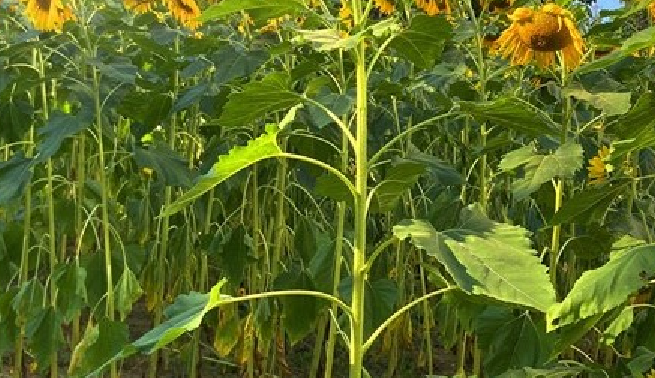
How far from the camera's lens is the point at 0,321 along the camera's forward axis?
3247 mm

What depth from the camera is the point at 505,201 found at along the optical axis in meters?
3.94

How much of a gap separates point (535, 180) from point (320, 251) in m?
0.71

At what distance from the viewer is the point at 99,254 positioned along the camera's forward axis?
123 inches

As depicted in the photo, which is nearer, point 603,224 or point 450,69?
point 603,224

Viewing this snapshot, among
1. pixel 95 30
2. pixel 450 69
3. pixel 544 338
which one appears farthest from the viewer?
pixel 95 30

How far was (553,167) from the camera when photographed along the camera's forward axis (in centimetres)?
228

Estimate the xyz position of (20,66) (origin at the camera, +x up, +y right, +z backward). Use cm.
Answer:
(34, -85, -322)

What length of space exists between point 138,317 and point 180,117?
120 centimetres

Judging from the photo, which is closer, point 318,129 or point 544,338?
point 544,338

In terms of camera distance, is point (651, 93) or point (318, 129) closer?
point (651, 93)

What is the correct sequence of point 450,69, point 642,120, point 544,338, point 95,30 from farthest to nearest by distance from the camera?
point 95,30
point 450,69
point 544,338
point 642,120

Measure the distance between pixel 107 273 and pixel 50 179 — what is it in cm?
33

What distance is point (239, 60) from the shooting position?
297 centimetres

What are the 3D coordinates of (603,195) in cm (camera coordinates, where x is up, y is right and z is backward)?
(-1, 51, -208)

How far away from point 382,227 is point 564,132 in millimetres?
1451

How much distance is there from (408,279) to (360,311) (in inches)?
89.8

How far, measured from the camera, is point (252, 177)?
3.49 metres

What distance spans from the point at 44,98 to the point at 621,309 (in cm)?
186

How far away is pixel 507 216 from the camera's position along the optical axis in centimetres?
340

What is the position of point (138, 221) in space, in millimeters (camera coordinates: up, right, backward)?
(-104, -622, -3839)

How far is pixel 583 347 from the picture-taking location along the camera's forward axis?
4406 millimetres

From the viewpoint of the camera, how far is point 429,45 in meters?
1.97
